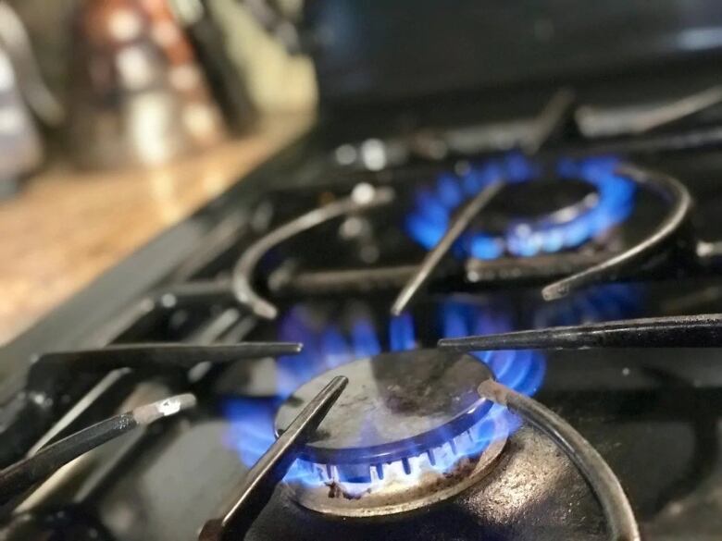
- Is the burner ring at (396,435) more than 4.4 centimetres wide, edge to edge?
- Yep.
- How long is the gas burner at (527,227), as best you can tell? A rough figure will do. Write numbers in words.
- Ten centimetres.
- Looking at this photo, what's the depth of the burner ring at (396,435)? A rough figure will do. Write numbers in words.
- Thirty-nine centimetres.
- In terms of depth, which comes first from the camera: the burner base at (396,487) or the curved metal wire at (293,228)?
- The burner base.
